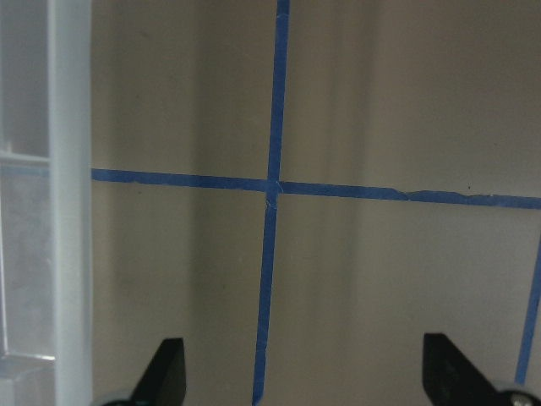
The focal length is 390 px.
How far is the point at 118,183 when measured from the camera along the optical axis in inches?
13.17

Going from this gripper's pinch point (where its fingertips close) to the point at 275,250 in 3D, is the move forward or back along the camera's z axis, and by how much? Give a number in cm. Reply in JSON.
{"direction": "forward", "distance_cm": 18.4}

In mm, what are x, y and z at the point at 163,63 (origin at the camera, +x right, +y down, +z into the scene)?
(-88, -114, 319)

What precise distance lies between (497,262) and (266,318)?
21.0 cm

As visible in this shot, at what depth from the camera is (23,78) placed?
0.320 m

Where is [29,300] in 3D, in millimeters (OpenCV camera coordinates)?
(-217, 87, 350)

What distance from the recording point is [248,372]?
0.363 metres

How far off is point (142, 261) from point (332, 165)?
186 millimetres

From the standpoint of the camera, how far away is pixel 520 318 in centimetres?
35.4

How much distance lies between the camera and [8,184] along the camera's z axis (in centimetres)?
33.4

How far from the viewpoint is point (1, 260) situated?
1.129 feet

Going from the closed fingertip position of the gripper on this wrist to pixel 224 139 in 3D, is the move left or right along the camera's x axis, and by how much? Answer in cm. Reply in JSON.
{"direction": "left", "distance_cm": 5.2}

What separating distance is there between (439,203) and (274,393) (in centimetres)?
22.9

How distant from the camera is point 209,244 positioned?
13.52 inches

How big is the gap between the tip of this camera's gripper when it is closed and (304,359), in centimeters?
21.9

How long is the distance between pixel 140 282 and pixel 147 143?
0.123m

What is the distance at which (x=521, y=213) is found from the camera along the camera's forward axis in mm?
339

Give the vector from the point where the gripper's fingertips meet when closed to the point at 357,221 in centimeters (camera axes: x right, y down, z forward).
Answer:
(6.2, -4.2, 18.0)

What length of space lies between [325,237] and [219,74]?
0.163m

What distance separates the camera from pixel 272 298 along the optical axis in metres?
0.351

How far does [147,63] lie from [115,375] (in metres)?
0.280

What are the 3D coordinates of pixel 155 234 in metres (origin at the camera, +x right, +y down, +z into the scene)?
(-0.102, 0.028, 0.342)
